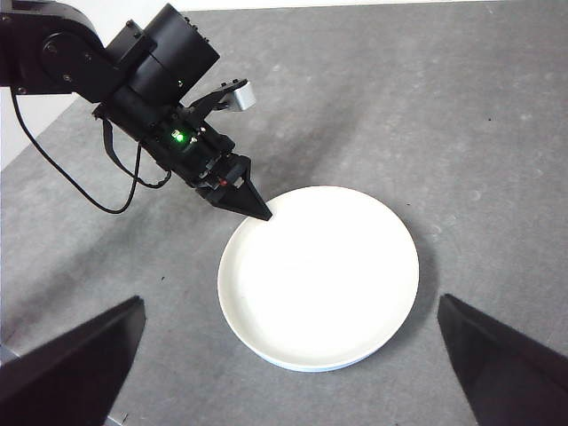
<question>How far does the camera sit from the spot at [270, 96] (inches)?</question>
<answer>26.7in.</answer>
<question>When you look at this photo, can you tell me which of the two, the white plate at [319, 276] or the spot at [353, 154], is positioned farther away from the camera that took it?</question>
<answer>It's the spot at [353, 154].</answer>
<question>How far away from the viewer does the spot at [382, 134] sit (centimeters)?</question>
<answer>It's roughly 55.3cm from the lens.</answer>
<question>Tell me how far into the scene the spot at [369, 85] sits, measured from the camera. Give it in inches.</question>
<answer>Maybe 24.6in.</answer>
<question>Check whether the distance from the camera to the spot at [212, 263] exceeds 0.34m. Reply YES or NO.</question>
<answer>YES.</answer>
